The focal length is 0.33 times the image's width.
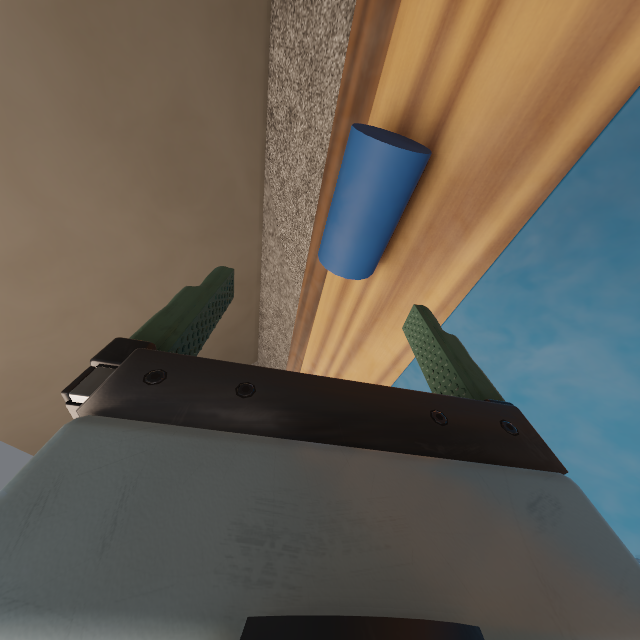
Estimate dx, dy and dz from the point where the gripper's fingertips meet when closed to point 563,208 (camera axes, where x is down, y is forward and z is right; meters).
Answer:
(-0.075, 0.036, 0.187)

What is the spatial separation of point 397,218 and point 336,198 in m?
0.069

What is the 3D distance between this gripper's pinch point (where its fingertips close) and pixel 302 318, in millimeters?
580

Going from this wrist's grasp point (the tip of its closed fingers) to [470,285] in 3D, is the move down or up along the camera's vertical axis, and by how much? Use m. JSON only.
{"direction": "up", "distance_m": 0.025}

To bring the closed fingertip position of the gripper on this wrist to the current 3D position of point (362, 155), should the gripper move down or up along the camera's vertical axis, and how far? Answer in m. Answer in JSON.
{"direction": "up", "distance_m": 0.134}

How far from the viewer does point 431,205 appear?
0.861 ft

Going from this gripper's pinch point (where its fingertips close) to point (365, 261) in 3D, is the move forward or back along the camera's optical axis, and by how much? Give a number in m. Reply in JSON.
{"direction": "forward", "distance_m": 0.133}

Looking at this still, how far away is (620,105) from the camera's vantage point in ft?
0.519

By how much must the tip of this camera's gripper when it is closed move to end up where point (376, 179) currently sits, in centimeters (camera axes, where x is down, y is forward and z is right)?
(-11.6, 6.8, 4.9)

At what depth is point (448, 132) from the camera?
228 mm

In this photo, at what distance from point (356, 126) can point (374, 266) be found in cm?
14.2

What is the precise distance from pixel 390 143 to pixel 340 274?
0.137 metres

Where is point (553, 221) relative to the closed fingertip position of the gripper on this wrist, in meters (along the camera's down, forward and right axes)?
(-0.067, 0.043, 0.186)

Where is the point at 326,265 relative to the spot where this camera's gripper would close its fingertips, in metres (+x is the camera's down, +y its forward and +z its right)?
(-0.056, 0.150, 0.005)

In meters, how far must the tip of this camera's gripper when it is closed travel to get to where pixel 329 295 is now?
0.294

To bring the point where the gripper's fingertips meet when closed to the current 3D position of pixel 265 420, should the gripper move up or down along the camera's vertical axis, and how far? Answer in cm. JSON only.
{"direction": "down", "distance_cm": 3.4}

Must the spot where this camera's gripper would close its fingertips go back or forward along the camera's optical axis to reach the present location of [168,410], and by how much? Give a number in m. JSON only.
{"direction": "back", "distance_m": 0.102}

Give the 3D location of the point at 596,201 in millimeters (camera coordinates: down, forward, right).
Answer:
(-86, 175, 201)

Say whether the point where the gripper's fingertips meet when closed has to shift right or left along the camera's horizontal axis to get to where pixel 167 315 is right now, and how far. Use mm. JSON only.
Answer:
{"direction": "left", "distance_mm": 62}

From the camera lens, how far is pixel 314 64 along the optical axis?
104.2 centimetres
